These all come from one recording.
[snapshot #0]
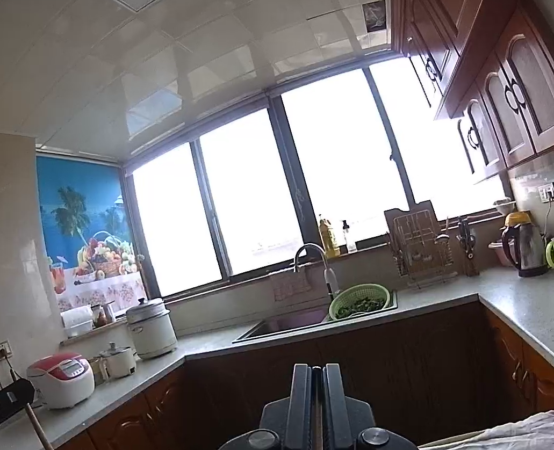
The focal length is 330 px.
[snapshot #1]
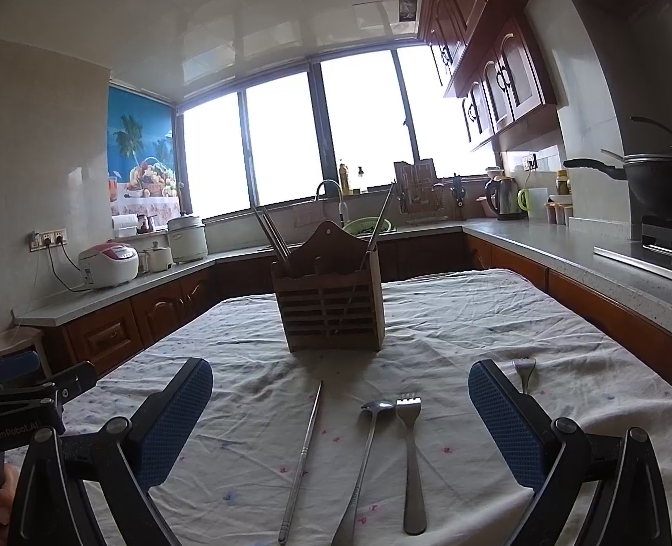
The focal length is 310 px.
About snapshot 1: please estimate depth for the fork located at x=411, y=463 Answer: 0.20 m
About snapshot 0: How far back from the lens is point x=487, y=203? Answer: 1.76 m
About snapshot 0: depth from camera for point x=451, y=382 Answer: 1.13 m
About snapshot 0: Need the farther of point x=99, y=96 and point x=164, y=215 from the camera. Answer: point x=164, y=215
